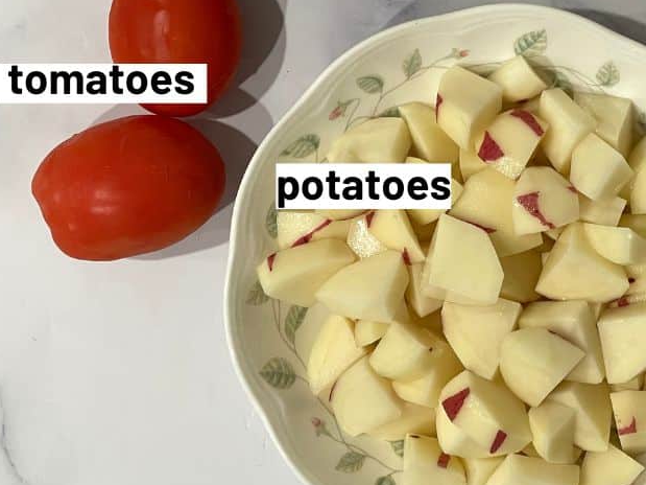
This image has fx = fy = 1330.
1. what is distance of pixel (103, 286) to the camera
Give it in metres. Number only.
0.558
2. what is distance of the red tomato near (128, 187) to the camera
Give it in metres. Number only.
0.510
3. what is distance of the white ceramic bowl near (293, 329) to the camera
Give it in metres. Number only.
0.530
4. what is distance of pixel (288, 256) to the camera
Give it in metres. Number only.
0.511
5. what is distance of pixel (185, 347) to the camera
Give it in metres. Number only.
0.557
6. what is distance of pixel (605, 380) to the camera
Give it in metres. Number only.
0.512
